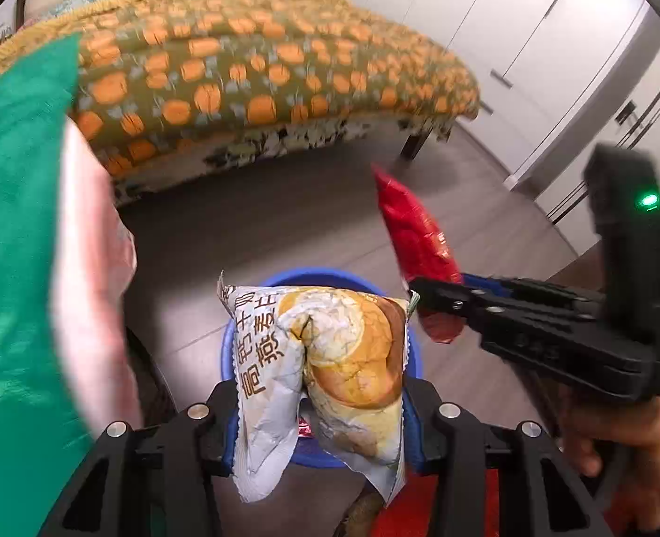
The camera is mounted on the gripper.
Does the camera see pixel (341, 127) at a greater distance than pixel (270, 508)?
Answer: Yes.
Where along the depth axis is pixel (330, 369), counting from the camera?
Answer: The camera is 79 mm from pixel (330, 369).
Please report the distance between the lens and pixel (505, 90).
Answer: Roughly 1144 mm from the viewpoint.
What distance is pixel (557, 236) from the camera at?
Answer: The depth is 1394 mm.
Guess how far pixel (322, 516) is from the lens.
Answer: Pixel (322, 516) sits about 416 mm away.
